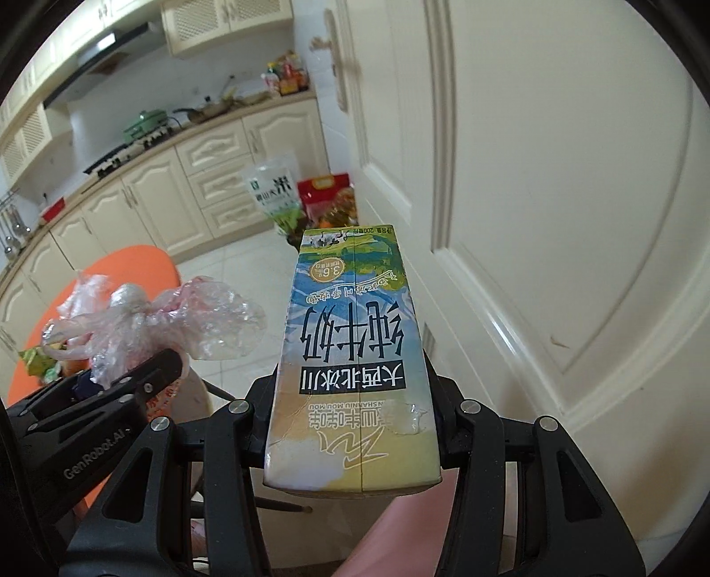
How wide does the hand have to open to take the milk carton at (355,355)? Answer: Around 49mm across.
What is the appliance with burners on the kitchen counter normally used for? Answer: Cooking food
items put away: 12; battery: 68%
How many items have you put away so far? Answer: 12 items
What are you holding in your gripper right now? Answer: A milk carton
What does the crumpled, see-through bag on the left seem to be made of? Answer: It seems to be made of thin, clear plastic.
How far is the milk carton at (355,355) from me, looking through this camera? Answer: Depth: 92mm.
